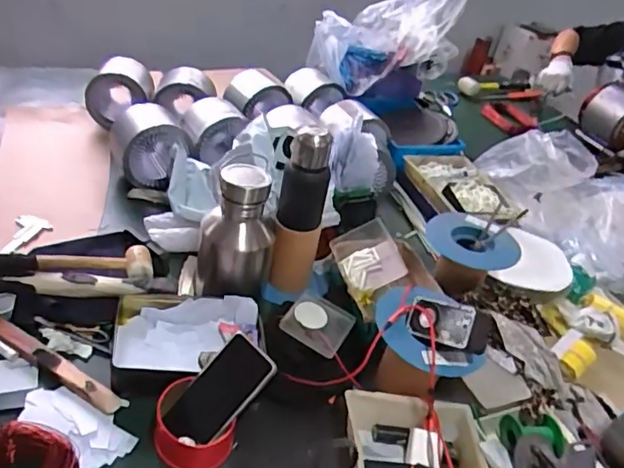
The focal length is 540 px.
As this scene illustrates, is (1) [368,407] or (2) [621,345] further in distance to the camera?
(2) [621,345]

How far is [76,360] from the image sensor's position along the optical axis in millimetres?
767

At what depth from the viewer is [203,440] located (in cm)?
65.9

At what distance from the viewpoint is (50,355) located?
736mm

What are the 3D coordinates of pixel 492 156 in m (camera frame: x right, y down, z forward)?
(0.424, -0.187, 1.363)

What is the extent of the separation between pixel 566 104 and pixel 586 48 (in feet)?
0.58

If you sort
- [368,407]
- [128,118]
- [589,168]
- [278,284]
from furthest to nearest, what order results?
[589,168]
[128,118]
[278,284]
[368,407]

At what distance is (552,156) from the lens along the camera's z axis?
1278 millimetres

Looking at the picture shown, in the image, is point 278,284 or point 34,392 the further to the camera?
point 278,284

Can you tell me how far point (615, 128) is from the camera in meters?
1.56

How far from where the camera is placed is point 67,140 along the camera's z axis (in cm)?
128.5

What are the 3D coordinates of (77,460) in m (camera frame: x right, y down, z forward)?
(-0.295, 0.286, 0.644)

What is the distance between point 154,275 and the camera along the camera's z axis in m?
0.89

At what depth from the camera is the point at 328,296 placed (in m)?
0.94

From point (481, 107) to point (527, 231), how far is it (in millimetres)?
699

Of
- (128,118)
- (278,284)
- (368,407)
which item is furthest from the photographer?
(128,118)

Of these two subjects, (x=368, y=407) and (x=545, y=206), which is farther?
(x=545, y=206)

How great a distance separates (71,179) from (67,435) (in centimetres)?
74.5

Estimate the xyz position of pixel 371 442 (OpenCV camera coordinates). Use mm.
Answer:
(80, 294, 776)

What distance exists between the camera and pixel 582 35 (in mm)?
1820

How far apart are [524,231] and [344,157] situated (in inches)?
17.08

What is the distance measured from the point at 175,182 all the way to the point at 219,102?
0.30 meters

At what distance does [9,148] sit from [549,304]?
1248mm
